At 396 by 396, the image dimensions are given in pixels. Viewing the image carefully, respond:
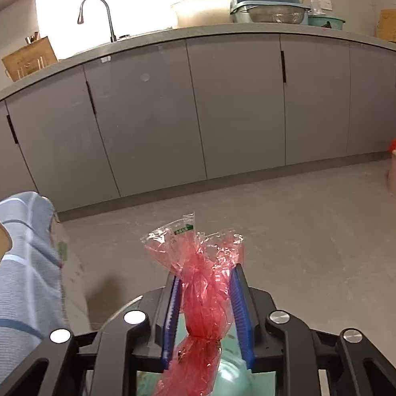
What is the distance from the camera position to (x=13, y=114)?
33.43 inches

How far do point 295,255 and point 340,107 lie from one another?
812 millimetres

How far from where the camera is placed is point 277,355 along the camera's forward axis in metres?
0.060

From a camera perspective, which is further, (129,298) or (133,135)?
(133,135)

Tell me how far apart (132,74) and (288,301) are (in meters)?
0.989

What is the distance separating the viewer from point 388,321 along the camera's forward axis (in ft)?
1.608

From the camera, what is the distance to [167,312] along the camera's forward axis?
0.081 m

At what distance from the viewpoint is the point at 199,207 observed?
44.31 inches

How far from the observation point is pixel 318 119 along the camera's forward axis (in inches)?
42.23

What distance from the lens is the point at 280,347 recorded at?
63 millimetres

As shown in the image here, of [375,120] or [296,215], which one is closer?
[296,215]

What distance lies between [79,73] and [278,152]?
0.973 metres

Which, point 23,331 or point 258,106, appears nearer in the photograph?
point 23,331

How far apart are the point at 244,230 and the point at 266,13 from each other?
0.990m

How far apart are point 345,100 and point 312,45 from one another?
0.342 meters

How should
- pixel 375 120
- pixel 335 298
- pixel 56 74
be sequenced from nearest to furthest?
pixel 335 298 → pixel 56 74 → pixel 375 120

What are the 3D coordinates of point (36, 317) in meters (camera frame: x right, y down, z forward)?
(-0.165, 0.118, 0.188)

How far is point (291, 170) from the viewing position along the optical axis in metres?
1.210

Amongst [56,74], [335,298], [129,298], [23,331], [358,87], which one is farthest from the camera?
[358,87]

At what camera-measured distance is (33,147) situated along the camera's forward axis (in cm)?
95.0

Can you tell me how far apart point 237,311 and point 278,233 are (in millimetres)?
872

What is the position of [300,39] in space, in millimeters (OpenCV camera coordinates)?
(447, -712, 861)

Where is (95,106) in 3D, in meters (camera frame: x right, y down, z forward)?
(-0.429, -0.385, 0.921)
